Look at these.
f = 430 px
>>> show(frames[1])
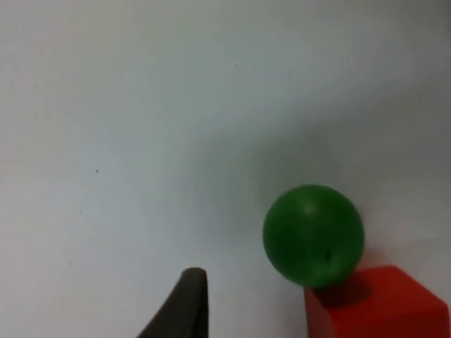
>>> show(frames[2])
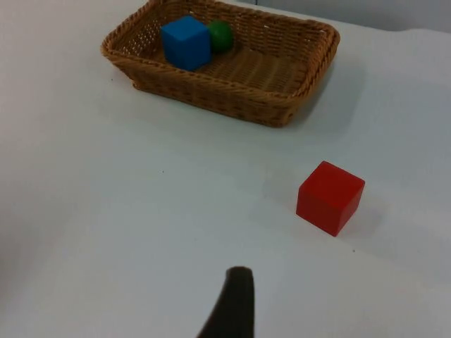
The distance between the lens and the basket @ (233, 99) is 0.536 m.
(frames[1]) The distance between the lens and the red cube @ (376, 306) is 0.183 m.
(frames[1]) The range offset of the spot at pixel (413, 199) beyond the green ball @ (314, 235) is 0.046 m.
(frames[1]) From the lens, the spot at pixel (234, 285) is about 0.221 m away.
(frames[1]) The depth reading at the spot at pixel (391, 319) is 0.176 m.
